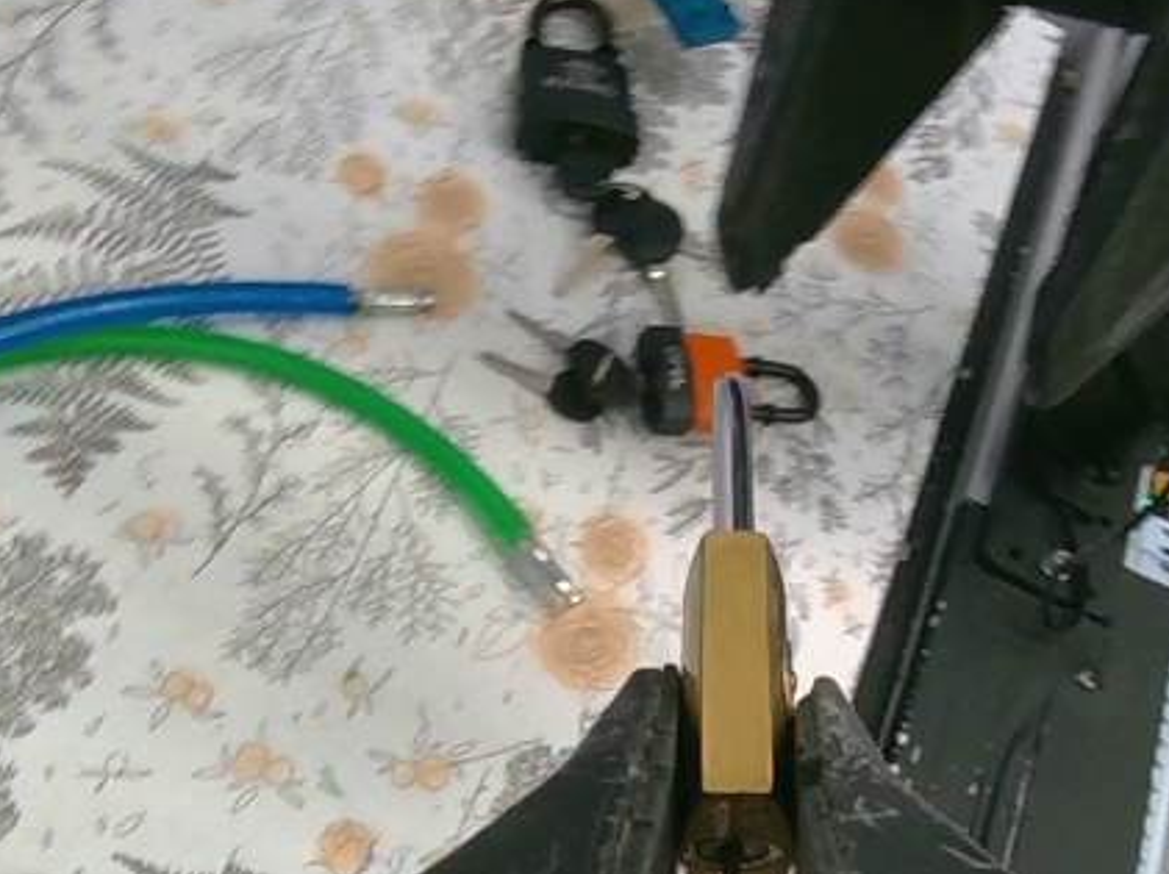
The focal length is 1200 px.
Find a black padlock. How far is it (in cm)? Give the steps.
Pixel: (578, 134)
Endpoints: (517, 95), (628, 95)
Size in pixels = 628 − 517 = 111 px
Actual size ≈ 5.0 cm
Distance = focal length × actual size ÷ size in pixels = 1200 × 5.0 ÷ 111 = 54.1 cm
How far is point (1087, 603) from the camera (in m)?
0.544
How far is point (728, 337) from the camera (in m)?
0.545
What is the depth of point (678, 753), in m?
0.124
